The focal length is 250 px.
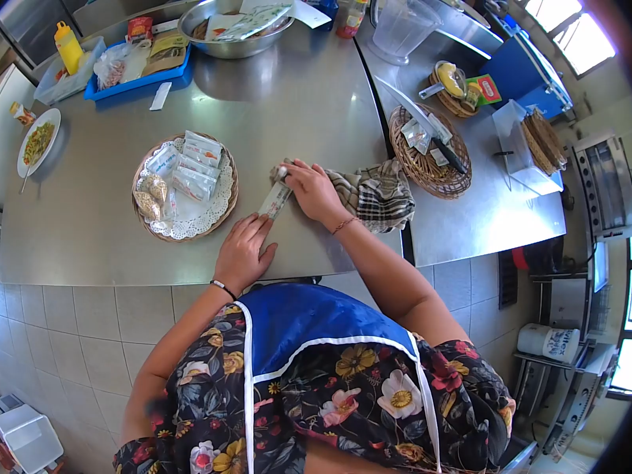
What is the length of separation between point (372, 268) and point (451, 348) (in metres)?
0.179

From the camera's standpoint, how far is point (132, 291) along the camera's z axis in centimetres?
110.5

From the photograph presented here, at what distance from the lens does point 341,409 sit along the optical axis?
172 mm

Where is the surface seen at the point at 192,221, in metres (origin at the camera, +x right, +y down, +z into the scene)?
(-0.222, -0.029, 0.402)

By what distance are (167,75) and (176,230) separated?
0.403 m

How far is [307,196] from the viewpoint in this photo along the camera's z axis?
412 millimetres

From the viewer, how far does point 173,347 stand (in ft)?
0.937

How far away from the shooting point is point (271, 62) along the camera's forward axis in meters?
0.567

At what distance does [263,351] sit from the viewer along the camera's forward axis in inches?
8.94

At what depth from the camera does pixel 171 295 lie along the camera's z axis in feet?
3.783

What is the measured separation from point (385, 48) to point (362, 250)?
643 millimetres

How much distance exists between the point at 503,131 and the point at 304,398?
104.3 cm

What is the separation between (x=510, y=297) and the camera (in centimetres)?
172.4

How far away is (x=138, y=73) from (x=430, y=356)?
0.819 meters

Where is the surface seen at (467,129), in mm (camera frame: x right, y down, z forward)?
(584, -406, 733)

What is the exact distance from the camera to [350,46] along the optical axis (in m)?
0.592

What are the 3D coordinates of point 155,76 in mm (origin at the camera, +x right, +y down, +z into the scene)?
(-382, -407, 406)

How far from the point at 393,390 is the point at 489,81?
979mm
